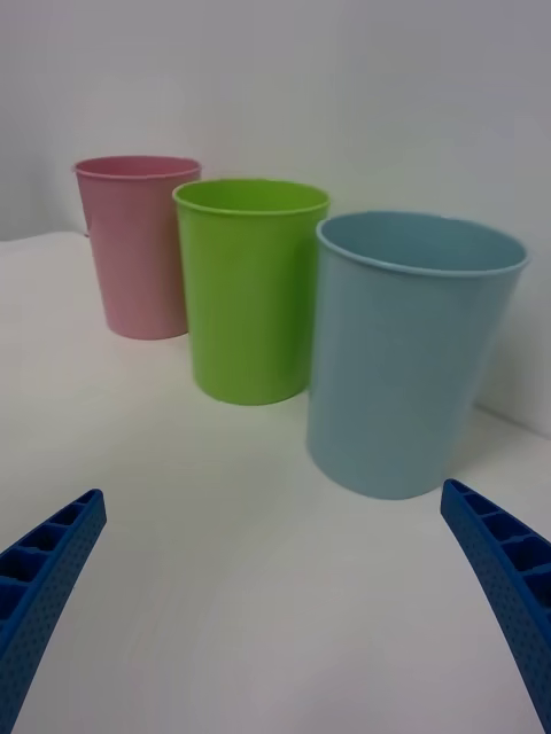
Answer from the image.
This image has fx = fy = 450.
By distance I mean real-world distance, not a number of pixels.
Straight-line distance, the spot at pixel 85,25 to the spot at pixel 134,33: 136 millimeters.
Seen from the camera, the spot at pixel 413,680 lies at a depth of 287 millimeters.
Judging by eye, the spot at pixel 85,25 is 734 millimeters from the camera.
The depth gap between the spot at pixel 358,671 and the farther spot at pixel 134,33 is 378 millimeters.
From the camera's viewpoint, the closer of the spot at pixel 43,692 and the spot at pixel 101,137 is the spot at pixel 43,692.
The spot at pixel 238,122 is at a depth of 609 millimeters.
